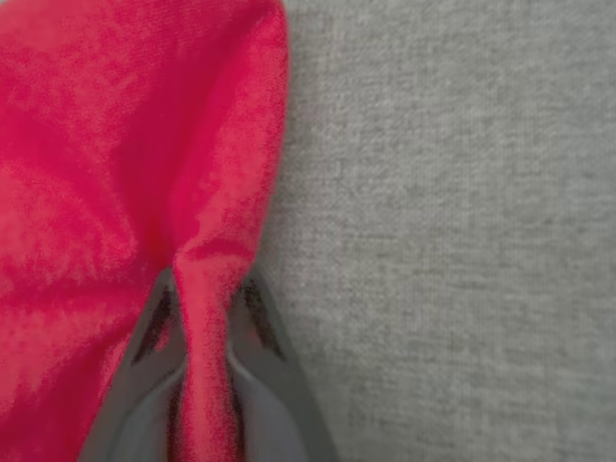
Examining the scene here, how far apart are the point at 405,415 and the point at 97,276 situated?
56 millimetres

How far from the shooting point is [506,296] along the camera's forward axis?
89 mm

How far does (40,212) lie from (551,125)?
0.293ft

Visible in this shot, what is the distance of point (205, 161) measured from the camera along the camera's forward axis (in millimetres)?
98

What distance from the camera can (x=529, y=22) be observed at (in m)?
0.10

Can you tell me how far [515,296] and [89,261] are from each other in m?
0.07

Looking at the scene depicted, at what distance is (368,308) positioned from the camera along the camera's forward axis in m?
0.10

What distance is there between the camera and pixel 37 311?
96 mm

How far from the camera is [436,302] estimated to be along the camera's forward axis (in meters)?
0.09

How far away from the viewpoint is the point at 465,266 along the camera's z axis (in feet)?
0.30

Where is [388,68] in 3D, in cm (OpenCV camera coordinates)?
(1.4, -2.9, 10.1)

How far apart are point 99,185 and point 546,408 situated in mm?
79

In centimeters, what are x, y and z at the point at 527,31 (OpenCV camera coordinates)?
(3.6, -3.3, 9.6)

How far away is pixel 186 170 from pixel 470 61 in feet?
0.17

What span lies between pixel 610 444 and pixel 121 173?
0.08 metres

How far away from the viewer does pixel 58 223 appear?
97mm

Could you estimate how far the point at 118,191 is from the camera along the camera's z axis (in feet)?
0.31

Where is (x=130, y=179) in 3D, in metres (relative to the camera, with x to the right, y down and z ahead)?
(-0.032, -0.009, 0.096)
